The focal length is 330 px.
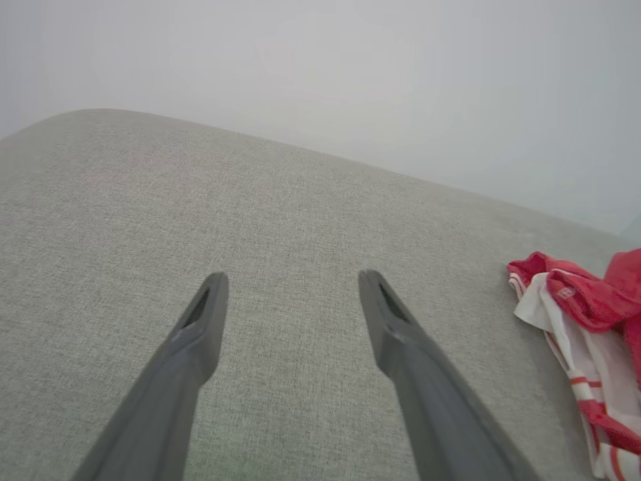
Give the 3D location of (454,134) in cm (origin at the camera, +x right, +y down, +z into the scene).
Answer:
(23.5, -18.8, 59.2)

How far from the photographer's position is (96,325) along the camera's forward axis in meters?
0.17

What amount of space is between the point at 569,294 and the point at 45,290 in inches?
12.79

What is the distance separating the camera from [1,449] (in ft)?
0.41

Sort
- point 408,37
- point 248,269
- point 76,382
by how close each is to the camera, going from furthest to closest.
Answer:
point 408,37 > point 248,269 > point 76,382

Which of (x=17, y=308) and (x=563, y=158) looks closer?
(x=17, y=308)

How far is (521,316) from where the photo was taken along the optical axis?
0.25 m

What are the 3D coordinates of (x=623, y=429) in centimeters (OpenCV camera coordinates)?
(16.5, 10.4, 18.5)

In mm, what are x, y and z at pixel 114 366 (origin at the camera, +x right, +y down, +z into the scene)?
(-104, 64, 161)

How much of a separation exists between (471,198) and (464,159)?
0.22 meters

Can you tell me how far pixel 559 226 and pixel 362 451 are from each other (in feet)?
1.30

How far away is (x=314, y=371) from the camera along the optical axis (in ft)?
0.61

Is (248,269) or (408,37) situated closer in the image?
(248,269)

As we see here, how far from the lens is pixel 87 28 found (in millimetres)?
471

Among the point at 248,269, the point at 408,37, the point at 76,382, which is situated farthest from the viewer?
the point at 408,37

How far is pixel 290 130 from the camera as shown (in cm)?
58.0

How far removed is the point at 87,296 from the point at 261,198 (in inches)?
6.30

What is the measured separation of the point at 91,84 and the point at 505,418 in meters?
0.70

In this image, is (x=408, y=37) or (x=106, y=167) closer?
(x=106, y=167)

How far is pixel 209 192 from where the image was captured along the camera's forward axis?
28.7cm

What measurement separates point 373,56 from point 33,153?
471mm

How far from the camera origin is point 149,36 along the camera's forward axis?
0.48 metres

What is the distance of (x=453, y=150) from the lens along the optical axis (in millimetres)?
610
